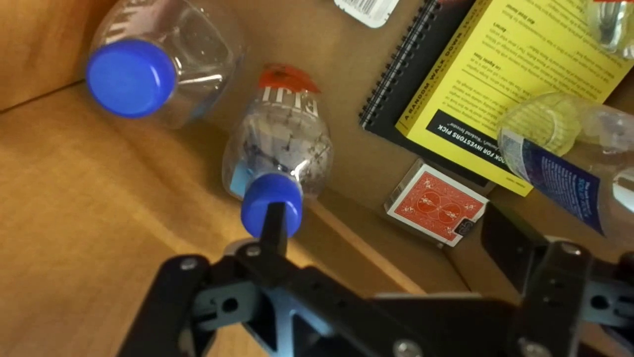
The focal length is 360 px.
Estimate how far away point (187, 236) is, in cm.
19.8
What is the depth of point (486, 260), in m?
0.35
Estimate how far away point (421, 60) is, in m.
0.32
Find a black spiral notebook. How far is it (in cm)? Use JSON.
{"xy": [396, 94], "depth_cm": 32.9}
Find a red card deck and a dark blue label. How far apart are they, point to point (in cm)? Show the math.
Red card deck: pixel (436, 204), depth ≈ 37.3 cm
Dark blue label: pixel (569, 173), depth ≈ 22.6 cm
Difference across the image ≈ 4.6 cm
Depth difference = 37.3 - 22.6 = 14.7 cm
Total distance = √(difference across the image² + depth difference²) = √(4.6² + 14.7²) = 15.4 cm
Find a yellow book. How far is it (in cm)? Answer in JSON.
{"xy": [495, 84], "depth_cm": 29.9}
